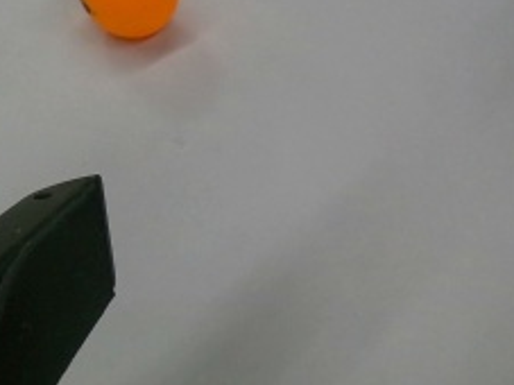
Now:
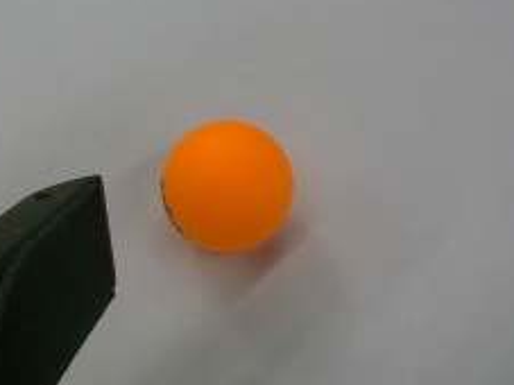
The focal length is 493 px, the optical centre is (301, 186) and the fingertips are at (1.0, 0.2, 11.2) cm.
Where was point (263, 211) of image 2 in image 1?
[157, 9]
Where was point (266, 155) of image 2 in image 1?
out of view
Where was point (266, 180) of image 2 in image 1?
out of view
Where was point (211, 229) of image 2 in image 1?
[117, 19]
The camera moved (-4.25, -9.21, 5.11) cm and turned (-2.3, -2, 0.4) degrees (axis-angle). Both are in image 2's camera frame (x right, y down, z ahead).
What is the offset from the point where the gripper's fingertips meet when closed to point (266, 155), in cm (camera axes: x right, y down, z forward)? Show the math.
Same point in image 1: out of view, so can't triangulate
Estimated depth ≈ 14.6 cm
Right of the camera = (x - centre x) · depth / focal length = (266 - 301) · 14.6 / 493 = -1.0 cm
Down from the camera = (y - centre y) · depth / focal length = (155 - 186) · 14.6 / 493 = -0.9 cm
Offset = (right, down, depth) - fingertips = (-1.0, -0.9, 14.6) - (1.0, 0.2, 11.2) = (-2.0, -1.1, 3.4) cm
Between the fingers? no
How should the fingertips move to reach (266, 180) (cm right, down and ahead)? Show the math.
Same point in image 1: out of view, so can't triangulate
Estimated depth ≈ 14.4 cm
Right of the camera = (x - centre x) · depth / focal length = (266 - 301) · 14.4 / 493 = -1.0 cm
Down from the camera = (y - centre y) · depth / focal length = (180 - 186) · 14.4 / 493 = -0.2 cm
Offset = (right, down, depth) - fingertips = (-1.0, -0.2, 14.4) - (1.0, 0.2, 11.2) = (-2.0, -0.4, 3.2) cm
Between the fingers? no
